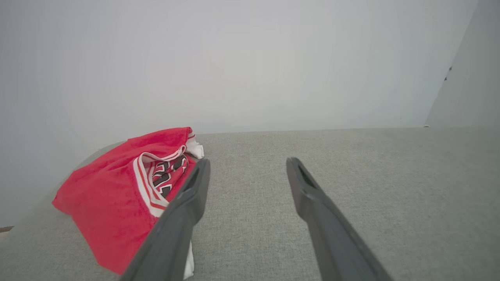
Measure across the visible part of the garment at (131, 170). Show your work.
Real span ≈ 17.9 cm
Edge pixels: (85, 238), (160, 130)
Span in the image = √((160 - 85)² + (238 - 130)²) = 131 px
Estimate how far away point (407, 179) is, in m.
0.287
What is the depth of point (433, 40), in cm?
54.9
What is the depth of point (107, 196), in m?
0.204
